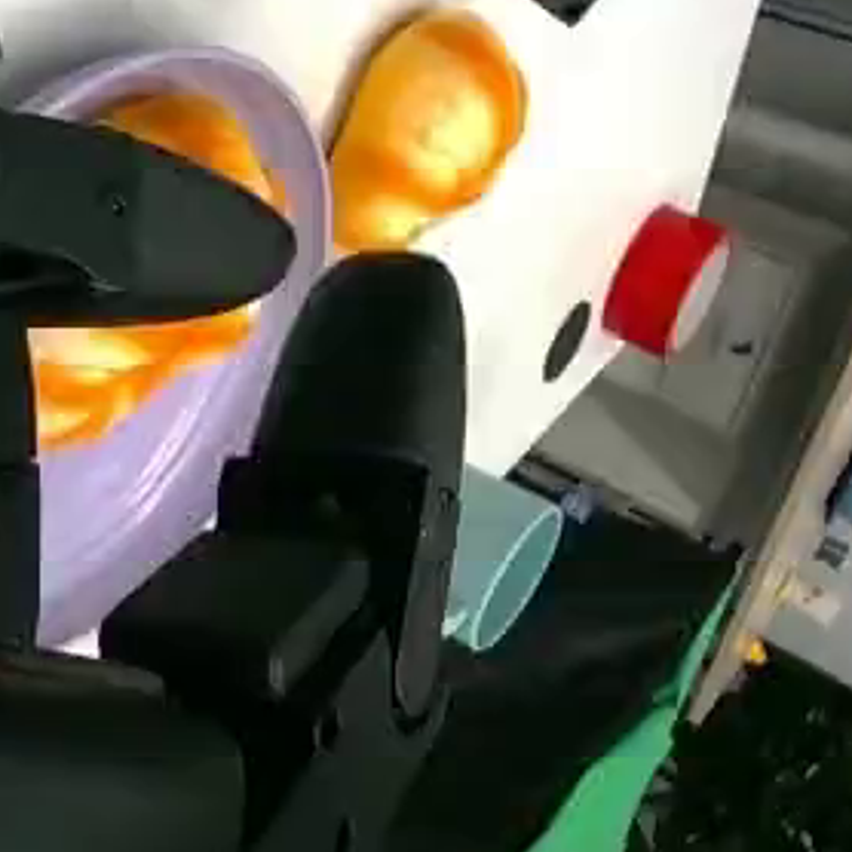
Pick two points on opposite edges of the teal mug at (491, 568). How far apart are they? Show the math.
True span ≈ 7.7 cm
Opposite edges: (466, 645), (519, 485)
Span in pixels = sqrt((519 - 466)^2 + (645 - 485)^2) = 169 px
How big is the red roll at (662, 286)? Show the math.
True span ≈ 9.1 cm
Opposite edges: (634, 345), (698, 216)
Span in pixels = sqrt((698 - 634)^2 + (345 - 216)^2) = 144 px
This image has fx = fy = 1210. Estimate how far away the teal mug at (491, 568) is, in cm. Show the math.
Distance = focal length * true span / span in pixels = 1210 * 7.7 / 169 = 55.1 cm
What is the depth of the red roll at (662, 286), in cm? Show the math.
Distance = focal length * true span / span in pixels = 1210 * 9.1 / 144 = 76.5 cm
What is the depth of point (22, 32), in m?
0.291
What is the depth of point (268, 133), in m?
0.364
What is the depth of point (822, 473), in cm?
206.8
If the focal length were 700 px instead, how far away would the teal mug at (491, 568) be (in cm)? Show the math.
Distance = focal length * true span / span in pixels = 700 * 7.7 / 169 = 31.9 cm
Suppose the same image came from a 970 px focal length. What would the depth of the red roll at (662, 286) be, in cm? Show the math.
Distance = focal length * true span / span in pixels = 970 * 9.1 / 144 = 61.3 cm
